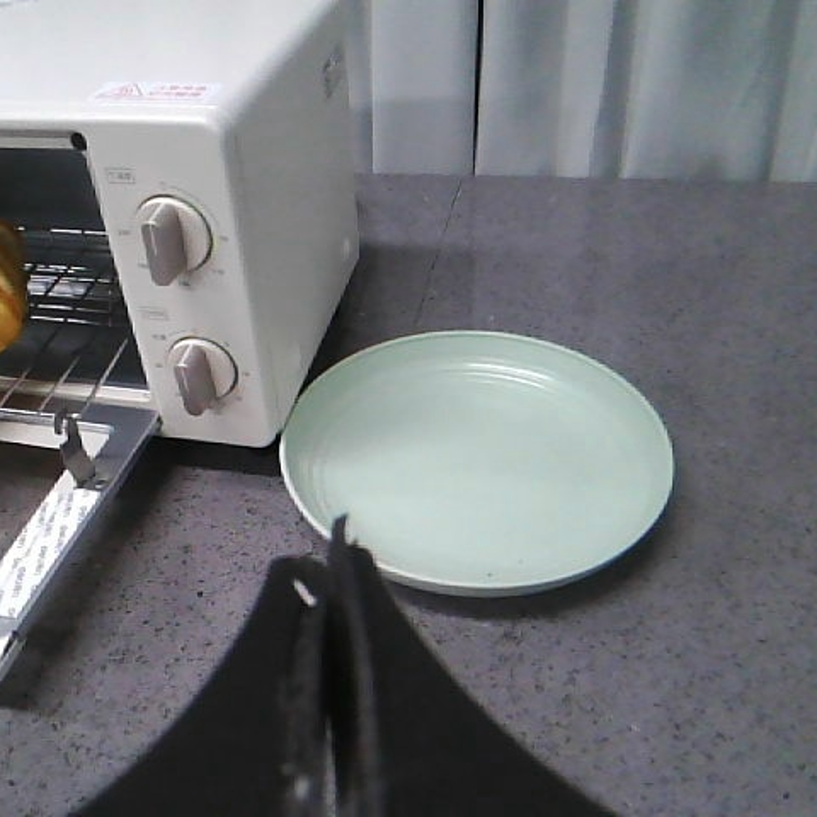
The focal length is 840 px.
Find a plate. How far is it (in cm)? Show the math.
Location: (489, 460)
Edges: (281, 463), (673, 463)
Apparent span = 673 − 281 = 392 px
Physical span ≈ 19.0 cm
Depth = focal length × physical span ÷ apparent span = 840 × 19.0 ÷ 392 = 40.7 cm
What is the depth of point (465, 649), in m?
0.36
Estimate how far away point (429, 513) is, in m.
0.42
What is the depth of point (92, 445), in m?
0.44
